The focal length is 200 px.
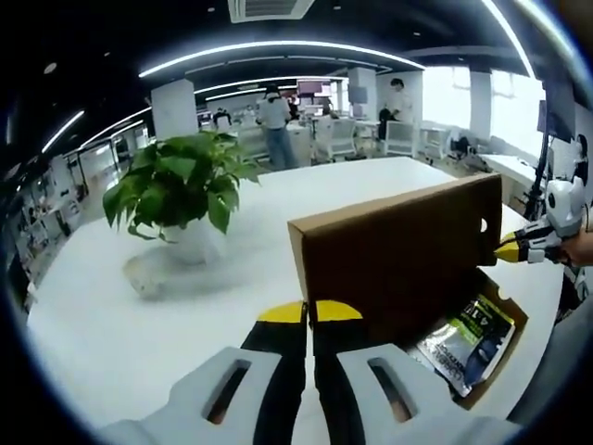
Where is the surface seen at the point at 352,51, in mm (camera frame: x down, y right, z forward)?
(-4318, 1257, 3716)

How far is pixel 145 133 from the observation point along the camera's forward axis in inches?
143.49

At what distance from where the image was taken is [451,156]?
11.608 ft

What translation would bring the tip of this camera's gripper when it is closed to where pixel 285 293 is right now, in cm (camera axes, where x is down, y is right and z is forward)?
(9.5, -3.3, 22.6)

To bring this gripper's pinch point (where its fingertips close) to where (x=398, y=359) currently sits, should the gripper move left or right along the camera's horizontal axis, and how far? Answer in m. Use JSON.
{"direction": "right", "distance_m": 0.036}

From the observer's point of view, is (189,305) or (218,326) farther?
(189,305)

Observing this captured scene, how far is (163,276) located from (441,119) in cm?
598.8

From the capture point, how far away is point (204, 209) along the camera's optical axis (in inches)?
14.07

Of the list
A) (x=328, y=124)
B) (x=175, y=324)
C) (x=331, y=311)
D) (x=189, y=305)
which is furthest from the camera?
(x=328, y=124)

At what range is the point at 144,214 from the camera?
0.878ft

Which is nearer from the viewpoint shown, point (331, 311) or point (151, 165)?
point (331, 311)

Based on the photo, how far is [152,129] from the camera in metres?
3.73

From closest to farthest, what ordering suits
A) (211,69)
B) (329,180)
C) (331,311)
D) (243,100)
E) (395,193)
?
(331,311)
(395,193)
(329,180)
(211,69)
(243,100)

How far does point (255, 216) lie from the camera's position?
60.3cm

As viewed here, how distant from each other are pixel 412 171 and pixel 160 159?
1025 mm

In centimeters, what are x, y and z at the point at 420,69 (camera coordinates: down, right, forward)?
(-438.2, 344.7, 386.7)

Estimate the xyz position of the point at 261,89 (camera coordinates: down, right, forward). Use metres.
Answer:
(-4.058, -1.379, 5.288)

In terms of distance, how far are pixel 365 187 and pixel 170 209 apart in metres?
0.65

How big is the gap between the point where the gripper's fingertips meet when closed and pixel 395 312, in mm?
122

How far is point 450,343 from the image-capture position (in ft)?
0.52

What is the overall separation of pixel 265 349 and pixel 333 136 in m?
2.88

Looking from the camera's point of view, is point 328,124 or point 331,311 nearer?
point 331,311

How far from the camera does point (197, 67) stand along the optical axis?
3.38 metres

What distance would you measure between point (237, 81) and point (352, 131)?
4.62 metres

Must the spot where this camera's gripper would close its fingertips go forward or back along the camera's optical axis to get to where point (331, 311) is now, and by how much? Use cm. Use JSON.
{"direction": "back", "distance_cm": 2.7}

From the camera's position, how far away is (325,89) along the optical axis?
3014mm

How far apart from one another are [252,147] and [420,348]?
320.1 cm
